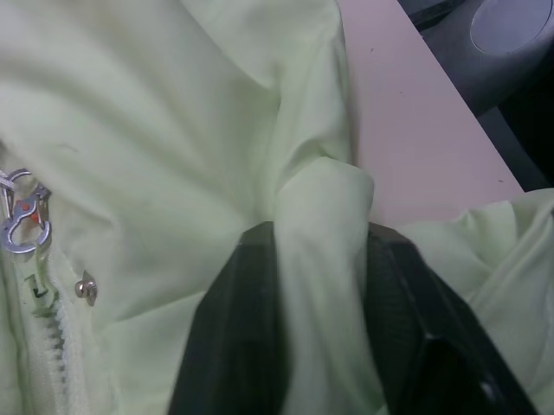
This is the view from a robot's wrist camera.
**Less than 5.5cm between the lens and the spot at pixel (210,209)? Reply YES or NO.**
NO

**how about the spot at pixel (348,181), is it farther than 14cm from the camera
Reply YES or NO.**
NO

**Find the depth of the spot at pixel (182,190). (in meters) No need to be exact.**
0.10

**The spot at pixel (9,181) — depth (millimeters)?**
114

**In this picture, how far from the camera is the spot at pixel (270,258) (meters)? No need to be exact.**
0.07

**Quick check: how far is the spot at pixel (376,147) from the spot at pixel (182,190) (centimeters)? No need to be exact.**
6

